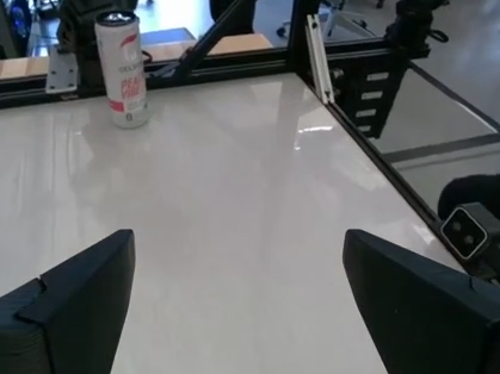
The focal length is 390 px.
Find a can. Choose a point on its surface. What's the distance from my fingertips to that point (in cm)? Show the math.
Where the fingertips would meet: at (239, 247), depth ≈ 11.0 cm
Can: at (123, 67), depth ≈ 53.7 cm
Forward = object depth − fingertip depth = 53.7 − 11.0 = 42.7 cm
Right of the fingertips ≈ -12.2 cm
Down from the fingertips ≈ -17.6 cm
Distance = √(forward² + right² + down²) = √(42.7² + (-12.2)² + (-17.6)²) = 47.8 cm
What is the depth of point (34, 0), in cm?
285.7
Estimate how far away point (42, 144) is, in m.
0.57
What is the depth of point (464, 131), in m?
2.29
